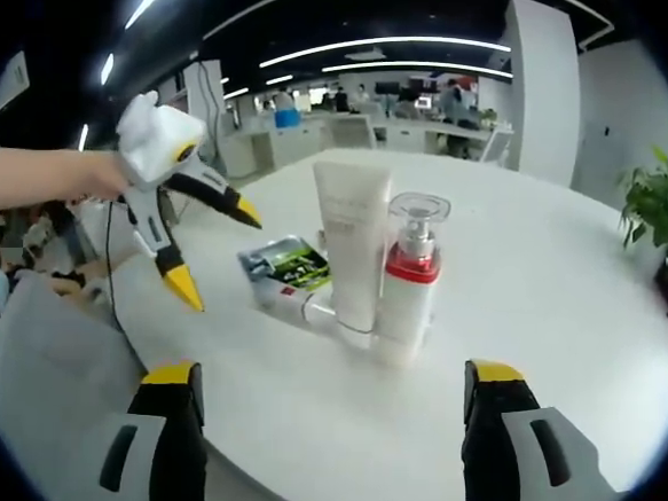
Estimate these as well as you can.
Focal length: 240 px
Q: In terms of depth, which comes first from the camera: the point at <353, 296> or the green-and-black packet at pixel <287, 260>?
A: The point at <353, 296>.
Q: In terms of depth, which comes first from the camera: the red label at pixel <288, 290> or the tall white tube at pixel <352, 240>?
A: The tall white tube.
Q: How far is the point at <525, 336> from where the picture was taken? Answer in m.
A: 0.218 m from the camera.
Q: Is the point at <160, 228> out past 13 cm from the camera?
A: yes
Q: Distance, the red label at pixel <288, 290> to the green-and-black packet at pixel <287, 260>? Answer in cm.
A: Best guess: 10.6 cm.
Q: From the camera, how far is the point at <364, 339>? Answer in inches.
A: Around 9.3 in.
